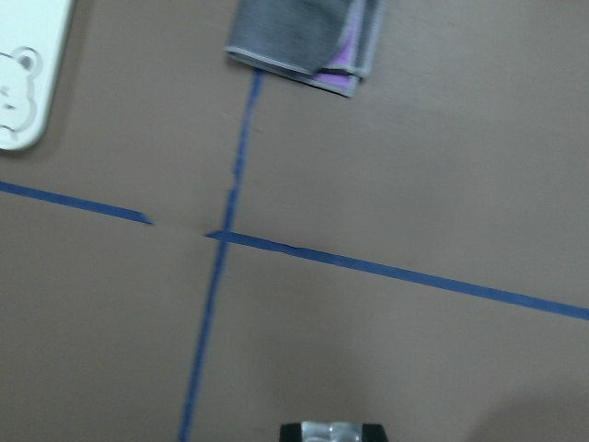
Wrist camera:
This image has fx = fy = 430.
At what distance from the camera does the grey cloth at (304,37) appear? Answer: 40.8cm
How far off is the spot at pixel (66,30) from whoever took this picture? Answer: 44.4cm
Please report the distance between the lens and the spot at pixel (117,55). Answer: 43.8cm
